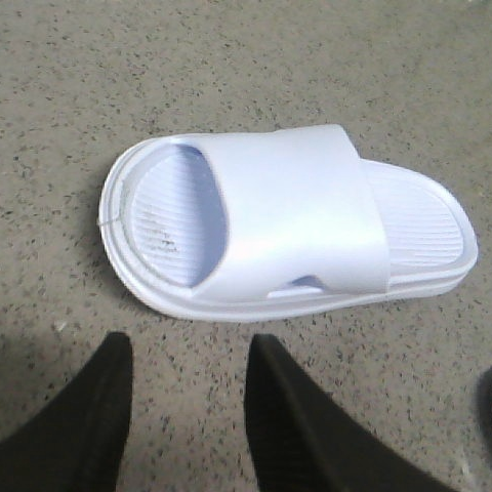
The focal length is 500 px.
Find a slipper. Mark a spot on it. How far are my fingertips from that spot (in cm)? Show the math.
Where the fingertips would meet: at (192, 369), depth ≈ 11.6 cm
Slipper: at (227, 226), depth ≈ 21.7 cm
Forward = object depth - fingertip depth = 21.7 - 11.6 = 10.1 cm
Right of the fingertips ≈ 1.4 cm
Down from the fingertips ≈ -3.3 cm
Distance = √(forward² + right² + down²) = √(10.1² + 1.4² + (-3.3)²) = 10.7 cm
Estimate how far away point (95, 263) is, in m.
0.23
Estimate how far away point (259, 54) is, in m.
0.35
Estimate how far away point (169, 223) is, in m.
0.23
